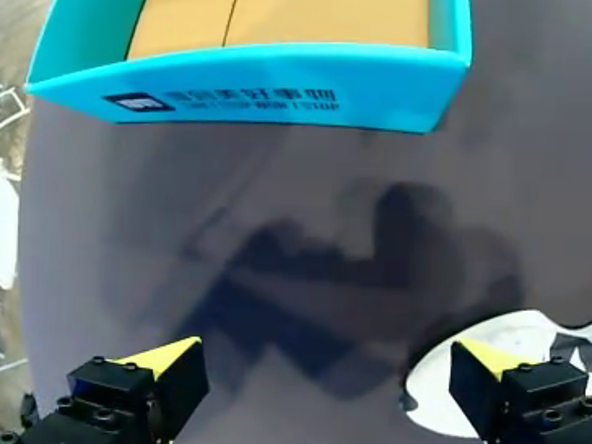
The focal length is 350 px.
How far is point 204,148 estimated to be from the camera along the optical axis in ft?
1.110

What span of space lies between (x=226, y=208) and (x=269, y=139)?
3.11 inches

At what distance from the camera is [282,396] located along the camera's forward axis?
0.322m

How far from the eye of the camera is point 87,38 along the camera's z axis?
0.963 ft

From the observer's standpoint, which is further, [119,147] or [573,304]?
[119,147]

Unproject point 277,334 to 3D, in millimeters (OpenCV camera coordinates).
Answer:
(-19, 109, 322)

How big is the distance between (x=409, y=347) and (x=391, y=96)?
21.9 centimetres

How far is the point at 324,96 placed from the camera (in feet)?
0.758

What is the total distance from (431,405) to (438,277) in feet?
0.373

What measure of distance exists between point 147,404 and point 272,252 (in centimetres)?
24.8

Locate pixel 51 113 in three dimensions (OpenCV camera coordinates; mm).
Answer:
(-377, -160, 408)

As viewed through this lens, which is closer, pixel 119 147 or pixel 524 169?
pixel 524 169

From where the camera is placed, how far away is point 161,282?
0.354 meters

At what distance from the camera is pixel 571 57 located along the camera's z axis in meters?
0.242

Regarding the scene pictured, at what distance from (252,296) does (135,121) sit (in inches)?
9.14

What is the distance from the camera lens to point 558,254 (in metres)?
0.254

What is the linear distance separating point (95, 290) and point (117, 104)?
0.778ft

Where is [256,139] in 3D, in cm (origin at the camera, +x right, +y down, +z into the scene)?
(-3.9, -7.9, 32.4)

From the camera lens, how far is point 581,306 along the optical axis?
246 mm

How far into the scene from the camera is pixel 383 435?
0.974 feet

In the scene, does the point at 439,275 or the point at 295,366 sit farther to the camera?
the point at 295,366
